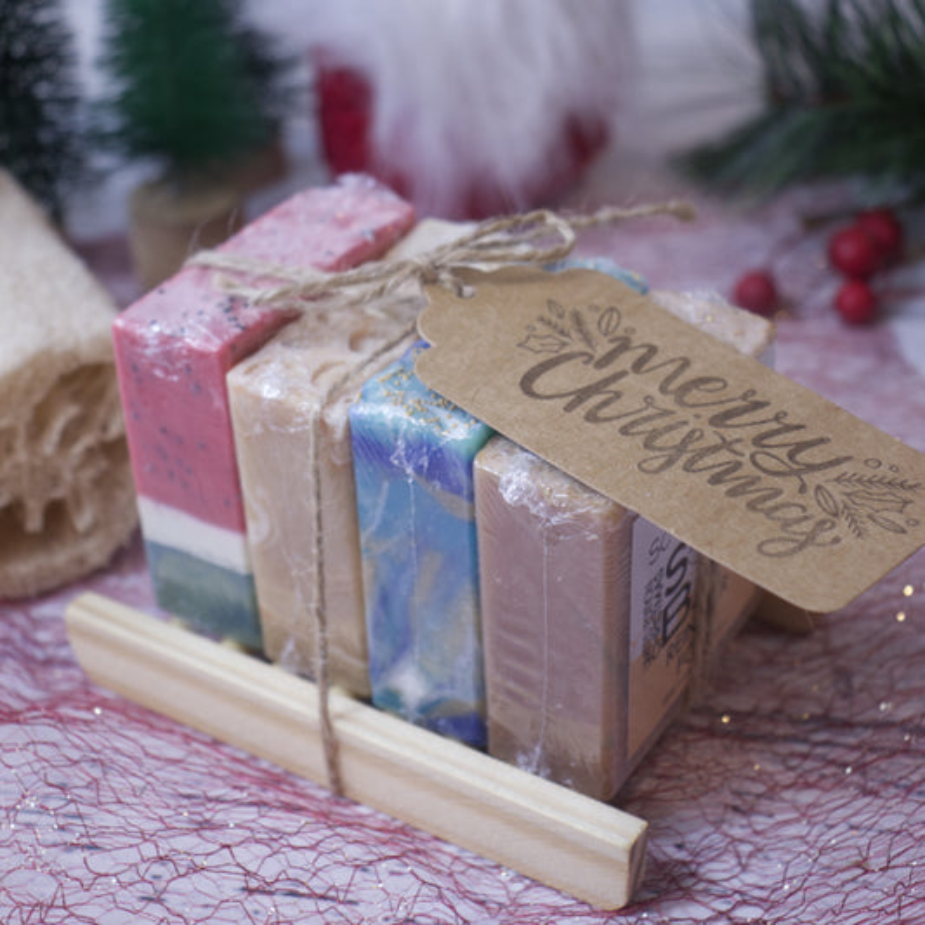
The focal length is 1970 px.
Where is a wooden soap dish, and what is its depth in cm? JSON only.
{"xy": [368, 755], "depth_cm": 37.3}
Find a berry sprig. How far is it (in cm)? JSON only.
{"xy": [844, 259], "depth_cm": 50.7}
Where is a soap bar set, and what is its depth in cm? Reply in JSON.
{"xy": [401, 511], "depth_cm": 35.7}
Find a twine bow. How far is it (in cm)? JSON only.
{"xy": [431, 264], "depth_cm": 37.5}
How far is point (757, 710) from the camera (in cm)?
39.4
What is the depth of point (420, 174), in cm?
52.5
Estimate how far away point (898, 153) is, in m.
0.509
